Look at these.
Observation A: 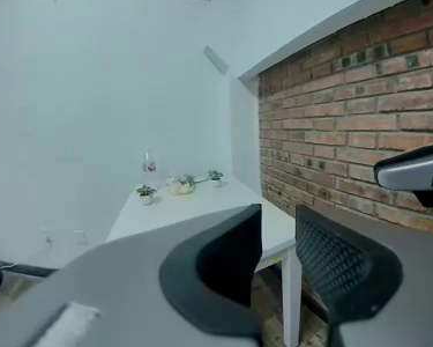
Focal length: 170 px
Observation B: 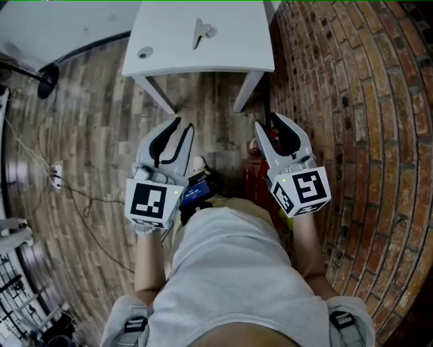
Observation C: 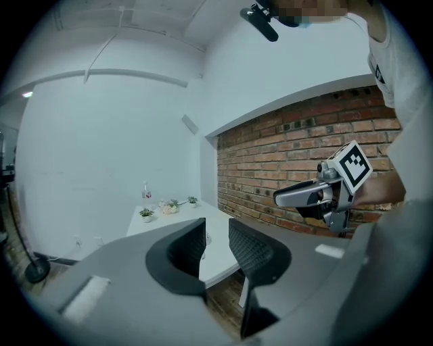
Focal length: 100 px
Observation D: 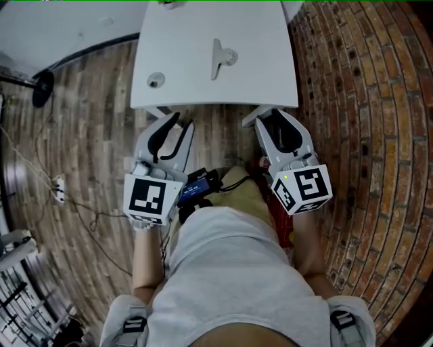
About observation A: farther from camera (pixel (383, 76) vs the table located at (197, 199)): the table located at (197, 199)
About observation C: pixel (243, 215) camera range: 800 millimetres
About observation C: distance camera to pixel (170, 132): 967 millimetres
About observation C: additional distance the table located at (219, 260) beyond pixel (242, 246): 194 millimetres
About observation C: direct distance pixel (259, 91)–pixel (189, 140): 829 millimetres
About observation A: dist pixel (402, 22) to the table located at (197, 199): 1031 millimetres
